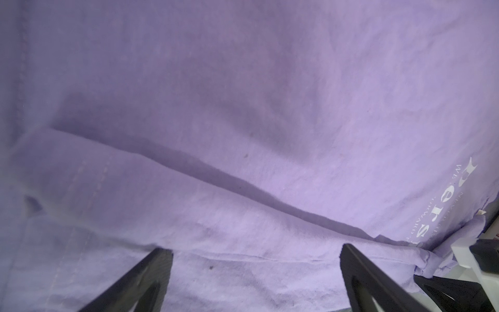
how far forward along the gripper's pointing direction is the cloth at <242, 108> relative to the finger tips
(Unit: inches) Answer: Looks like 1.3 in.
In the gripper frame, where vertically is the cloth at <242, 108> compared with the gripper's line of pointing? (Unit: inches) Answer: A correction of 2.6 in up.
